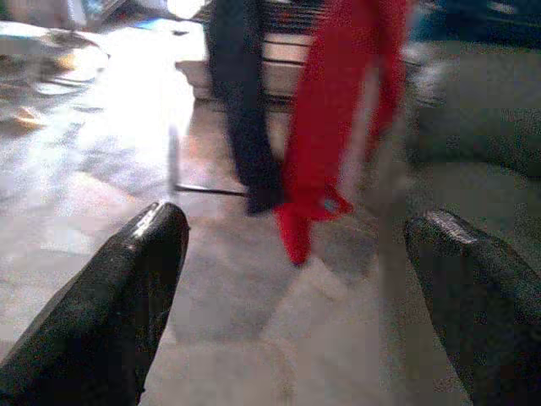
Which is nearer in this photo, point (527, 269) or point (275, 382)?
point (527, 269)

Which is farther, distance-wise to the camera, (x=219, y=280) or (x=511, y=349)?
(x=219, y=280)

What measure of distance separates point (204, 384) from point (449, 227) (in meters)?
0.765

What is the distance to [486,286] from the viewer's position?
6.7 cm

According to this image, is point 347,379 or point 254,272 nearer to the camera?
point 347,379

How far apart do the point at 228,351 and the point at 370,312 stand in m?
0.358

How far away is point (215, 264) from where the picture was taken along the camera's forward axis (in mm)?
940

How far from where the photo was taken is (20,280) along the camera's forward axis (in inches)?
34.54

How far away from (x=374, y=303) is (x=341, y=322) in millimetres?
103

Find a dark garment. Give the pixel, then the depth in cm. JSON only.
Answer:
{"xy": [242, 93], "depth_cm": 38.4}

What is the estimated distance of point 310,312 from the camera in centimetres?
84.8

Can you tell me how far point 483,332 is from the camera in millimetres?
69

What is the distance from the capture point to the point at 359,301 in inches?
34.42

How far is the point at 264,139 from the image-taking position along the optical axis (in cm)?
40.4

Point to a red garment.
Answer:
(337, 111)

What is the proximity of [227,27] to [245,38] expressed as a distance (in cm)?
3.1

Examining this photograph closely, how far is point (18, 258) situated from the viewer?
36.55 inches

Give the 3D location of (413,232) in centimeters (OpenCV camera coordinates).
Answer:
(4.0, 0.9, 9.7)

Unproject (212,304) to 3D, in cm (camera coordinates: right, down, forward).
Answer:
(-14.6, 25.9, 85.4)
